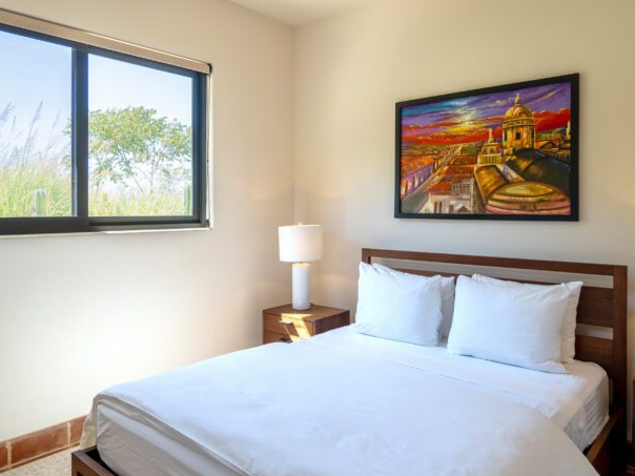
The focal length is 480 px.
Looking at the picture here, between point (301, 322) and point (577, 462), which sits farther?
point (301, 322)

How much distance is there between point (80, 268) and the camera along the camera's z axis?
2.77 metres

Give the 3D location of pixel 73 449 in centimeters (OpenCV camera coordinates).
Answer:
(-139, 119, 276)

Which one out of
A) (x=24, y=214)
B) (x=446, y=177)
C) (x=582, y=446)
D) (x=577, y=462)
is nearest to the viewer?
(x=577, y=462)

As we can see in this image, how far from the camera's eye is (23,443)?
2575mm

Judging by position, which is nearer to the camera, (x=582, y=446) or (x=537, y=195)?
(x=582, y=446)

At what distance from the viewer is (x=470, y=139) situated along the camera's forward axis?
308 centimetres

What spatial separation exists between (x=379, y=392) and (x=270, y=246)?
6.90 feet

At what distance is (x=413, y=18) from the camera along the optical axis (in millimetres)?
3328

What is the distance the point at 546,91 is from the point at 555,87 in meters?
0.05

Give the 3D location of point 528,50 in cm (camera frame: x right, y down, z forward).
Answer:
(126, -113, 286)

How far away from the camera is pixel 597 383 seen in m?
2.34

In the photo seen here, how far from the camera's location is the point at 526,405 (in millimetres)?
1943

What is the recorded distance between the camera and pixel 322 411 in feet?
5.84

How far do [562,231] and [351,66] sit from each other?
1.95m

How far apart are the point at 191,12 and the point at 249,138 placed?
977mm

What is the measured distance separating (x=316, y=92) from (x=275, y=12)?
70cm

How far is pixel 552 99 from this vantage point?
276 centimetres

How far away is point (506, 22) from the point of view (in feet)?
9.61

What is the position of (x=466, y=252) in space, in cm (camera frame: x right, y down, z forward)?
(97, 9, 318)

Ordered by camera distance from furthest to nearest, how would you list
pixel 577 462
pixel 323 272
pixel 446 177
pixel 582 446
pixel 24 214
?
pixel 323 272 → pixel 446 177 → pixel 24 214 → pixel 582 446 → pixel 577 462

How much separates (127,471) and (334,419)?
2.67 ft

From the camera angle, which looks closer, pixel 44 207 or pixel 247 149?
pixel 44 207
